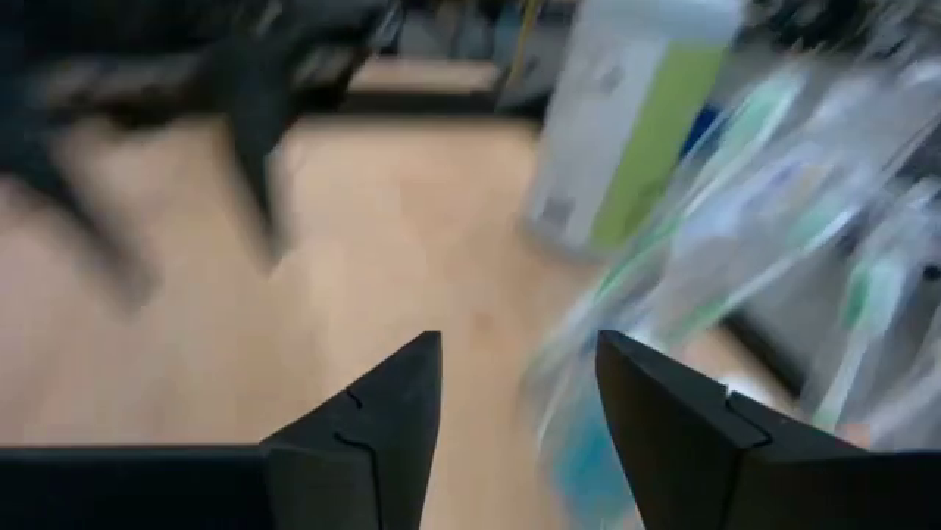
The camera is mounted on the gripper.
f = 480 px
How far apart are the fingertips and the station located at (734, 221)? about 0.158 meters
